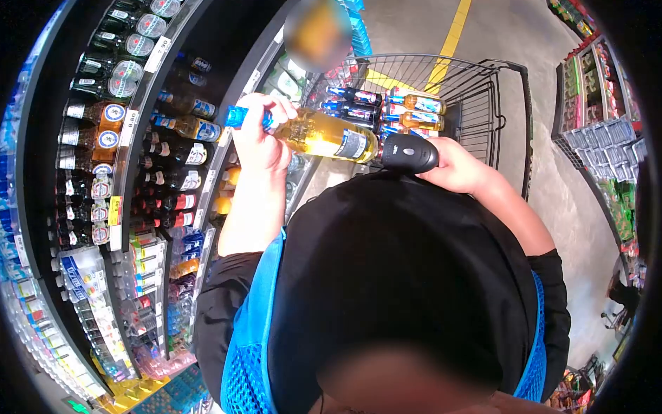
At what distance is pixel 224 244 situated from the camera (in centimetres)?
35.4

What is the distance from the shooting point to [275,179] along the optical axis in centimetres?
31.8

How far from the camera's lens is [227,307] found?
0.210 meters

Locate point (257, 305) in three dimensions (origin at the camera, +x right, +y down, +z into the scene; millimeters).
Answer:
(-77, 106, 204)

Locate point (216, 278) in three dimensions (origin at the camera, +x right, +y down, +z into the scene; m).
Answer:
(-0.164, 0.103, 0.267)

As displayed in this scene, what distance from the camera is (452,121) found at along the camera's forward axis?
0.734 metres

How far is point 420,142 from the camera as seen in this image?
29.9 centimetres

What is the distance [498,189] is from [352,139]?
0.260 meters

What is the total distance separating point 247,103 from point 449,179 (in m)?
0.303

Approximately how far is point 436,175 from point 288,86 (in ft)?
2.636

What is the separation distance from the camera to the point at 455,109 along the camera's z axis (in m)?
0.710

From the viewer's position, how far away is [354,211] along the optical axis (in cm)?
29.2

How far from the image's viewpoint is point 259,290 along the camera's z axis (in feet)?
0.732

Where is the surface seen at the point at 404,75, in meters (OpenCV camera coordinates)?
(0.651, -1.148, 1.556)

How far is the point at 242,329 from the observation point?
18.2 cm
